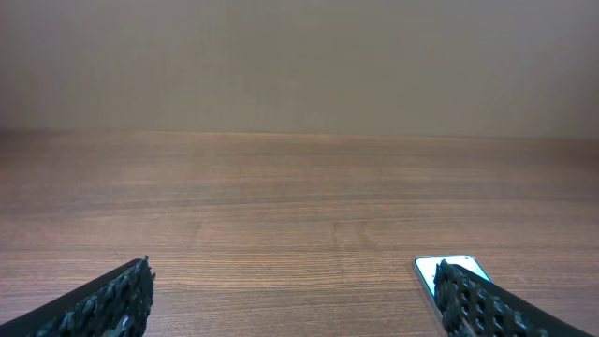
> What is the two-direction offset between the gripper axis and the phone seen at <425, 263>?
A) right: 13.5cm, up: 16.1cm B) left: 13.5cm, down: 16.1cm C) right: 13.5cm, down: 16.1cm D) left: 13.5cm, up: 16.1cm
C
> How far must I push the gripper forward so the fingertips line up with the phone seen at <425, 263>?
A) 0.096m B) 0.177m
B
